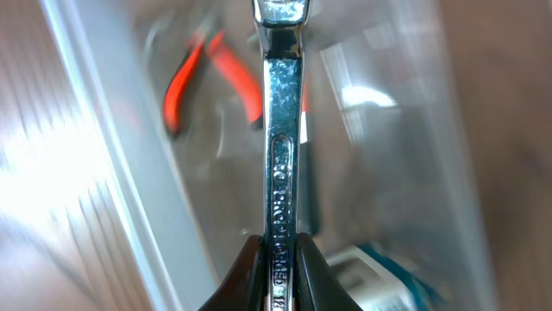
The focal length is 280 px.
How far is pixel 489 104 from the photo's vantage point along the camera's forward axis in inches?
10.93

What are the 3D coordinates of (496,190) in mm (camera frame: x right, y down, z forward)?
(228, 37, 283)

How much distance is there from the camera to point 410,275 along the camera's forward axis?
0.890ft

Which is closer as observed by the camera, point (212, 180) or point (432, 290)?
point (212, 180)

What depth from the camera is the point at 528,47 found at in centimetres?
28.1

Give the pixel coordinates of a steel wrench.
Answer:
(283, 173)

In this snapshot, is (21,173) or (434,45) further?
(434,45)

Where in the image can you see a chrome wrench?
(282, 155)

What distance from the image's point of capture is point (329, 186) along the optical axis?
0.255 meters

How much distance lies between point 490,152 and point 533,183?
0.063m

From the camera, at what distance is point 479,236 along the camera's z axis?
283mm

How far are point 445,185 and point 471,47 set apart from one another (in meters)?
0.137

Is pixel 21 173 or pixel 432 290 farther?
pixel 432 290

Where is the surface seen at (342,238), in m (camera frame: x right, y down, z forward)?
(0.064, 0.077, 0.259)

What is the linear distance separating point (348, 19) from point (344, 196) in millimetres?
160

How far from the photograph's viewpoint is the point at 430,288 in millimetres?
277

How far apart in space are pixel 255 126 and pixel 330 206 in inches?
3.92

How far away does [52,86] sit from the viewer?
0.706ft

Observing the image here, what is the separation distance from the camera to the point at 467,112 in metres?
0.274
